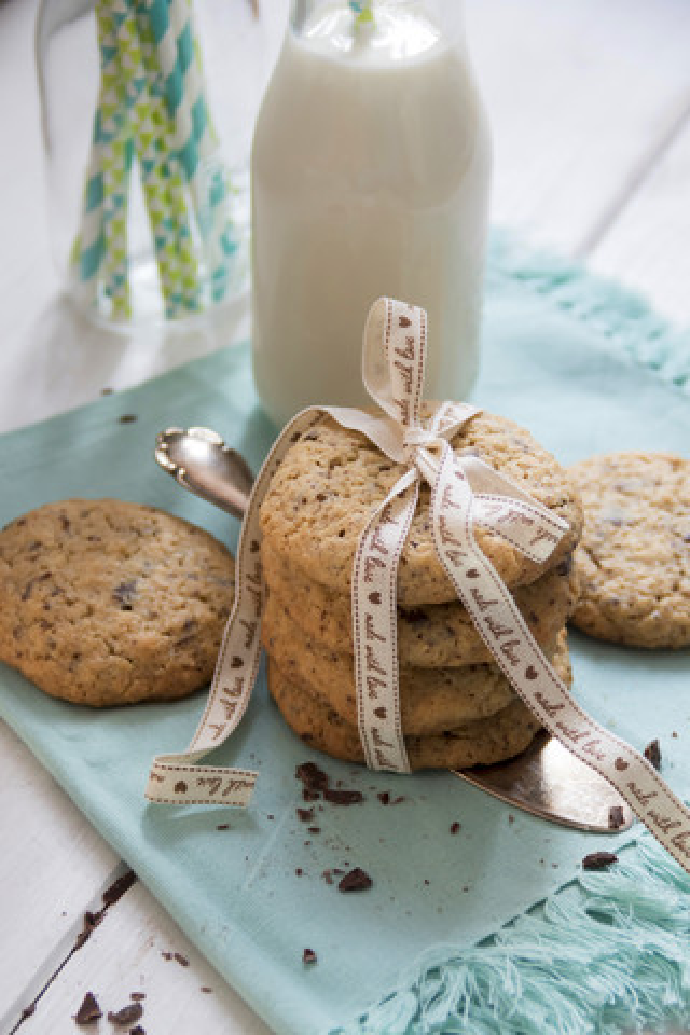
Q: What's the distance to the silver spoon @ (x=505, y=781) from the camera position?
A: 20.5 inches
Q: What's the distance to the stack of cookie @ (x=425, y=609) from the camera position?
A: 19.8 inches
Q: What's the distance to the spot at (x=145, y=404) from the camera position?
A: 25.8 inches
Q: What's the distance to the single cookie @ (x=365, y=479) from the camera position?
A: 20.7 inches
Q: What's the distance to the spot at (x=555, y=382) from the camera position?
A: 26.3 inches
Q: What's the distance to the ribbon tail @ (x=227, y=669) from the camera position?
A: 21.4 inches
